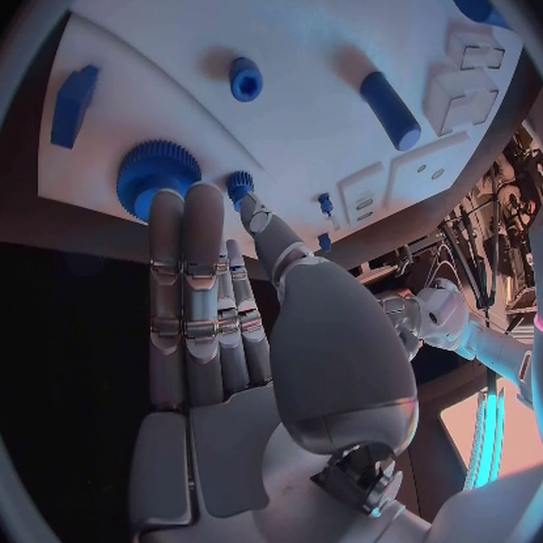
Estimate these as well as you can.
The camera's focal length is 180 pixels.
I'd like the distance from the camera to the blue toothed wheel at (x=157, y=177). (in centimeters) That's 8.9 centimeters.
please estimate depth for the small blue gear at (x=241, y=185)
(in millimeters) I'd estimate 128 millimeters.
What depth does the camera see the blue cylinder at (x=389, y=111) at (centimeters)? 6.2 centimeters, roughly.
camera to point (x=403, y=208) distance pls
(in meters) I'd say 0.260 meters.
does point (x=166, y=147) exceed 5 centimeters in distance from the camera Yes
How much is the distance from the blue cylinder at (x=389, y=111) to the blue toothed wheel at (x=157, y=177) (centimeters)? My estimate is 12.9 centimeters.
